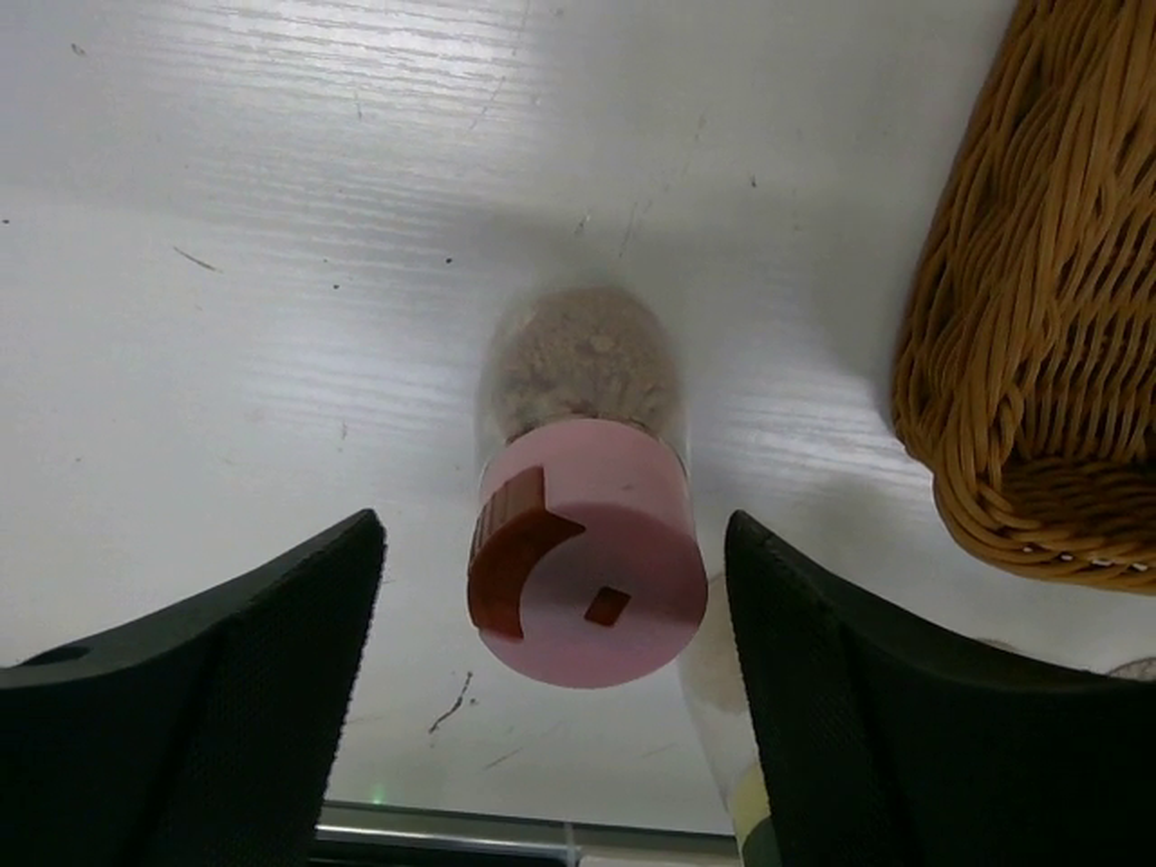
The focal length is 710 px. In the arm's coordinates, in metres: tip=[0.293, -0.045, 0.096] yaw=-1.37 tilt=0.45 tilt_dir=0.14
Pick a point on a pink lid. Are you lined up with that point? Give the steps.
Pink lid: at (589, 578)
Going straight down, the gripper lands at: (549, 519)
Offset right in the picture ≈ 0.008 m
Offset up in the picture ≈ -0.001 m
Picture right, in the arm's axes = (cos(yaw), sin(yaw)) = (cos(-1.37), sin(-1.37)) = (0.199, -0.980)
Picture up, in the arm's axes = (-sin(yaw), cos(yaw)) = (0.980, 0.199)
Move = offset right * picture right + offset up * picture up = 0.008 * (0.199, -0.980) + (-0.001) * (0.980, 0.199) = (0.001, -0.008) m
New position = tip + move = (0.293, -0.045) + (0.001, -0.008) = (0.294, -0.053) m
Distance to move = sqrt(0.001^2 + (-0.008)^2) = 0.008 m
Lined up (within 0.02 m)? 0.008 < 0.02, so yes
